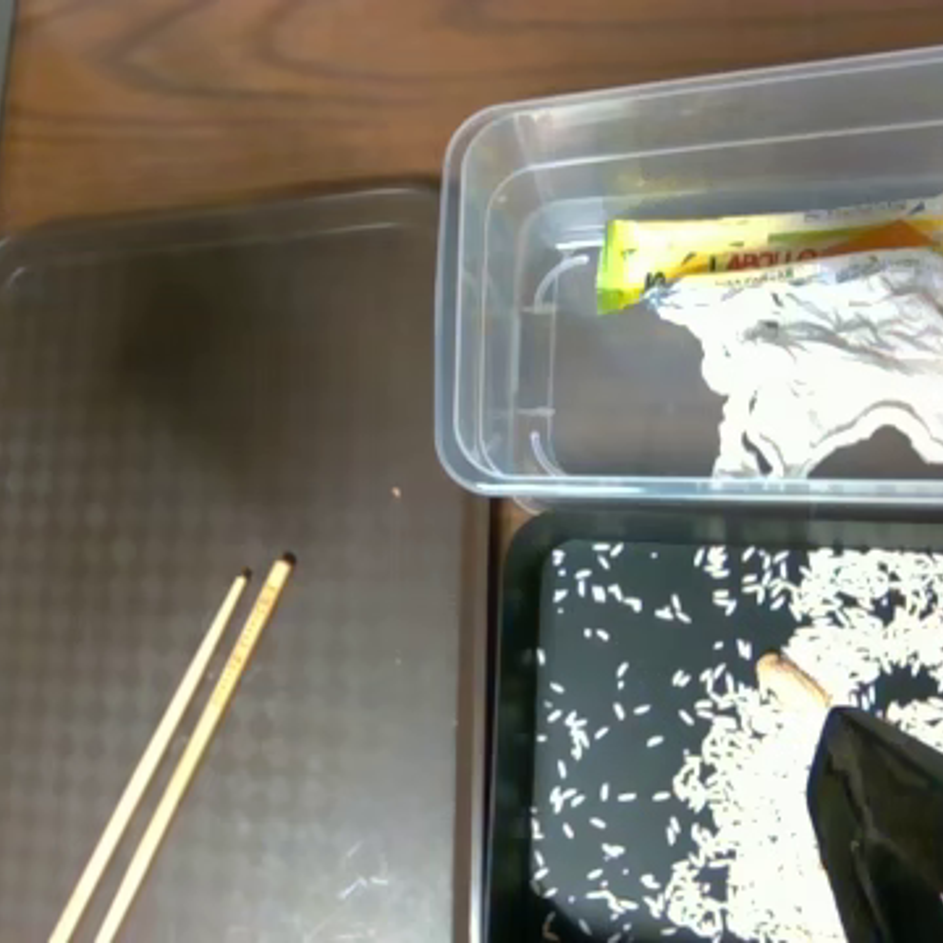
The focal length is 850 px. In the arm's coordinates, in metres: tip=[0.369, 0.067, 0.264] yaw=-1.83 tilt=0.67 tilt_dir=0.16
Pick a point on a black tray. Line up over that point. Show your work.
Black tray: at (572, 525)
Going straight down, the gripper lands at: (589, 663)
Error right in the picture ≈ -0.004 m
Error up in the picture ≈ 0.056 m
Picture right, in the arm's axes = (cos(yaw), sin(yaw)) = (cos(-1.83), sin(-1.83)) = (-0.256, -0.967)
Picture up, in the arm's axes = (-sin(yaw), cos(yaw)) = (0.967, -0.256)
Move = error right × picture right + error up × picture up = -0.004 × (-0.256, -0.967) + 0.056 × (0.967, -0.256) = (0.055, -0.010) m
New position = tip + move = (0.369, 0.067) + (0.055, -0.010) = (0.424, 0.057) m
Length of the move = √(0.055² + (-0.010)²) = 0.056 m
Lined up to begin with (within 0.02 m)? 0.056 ≥ 0.02, so no
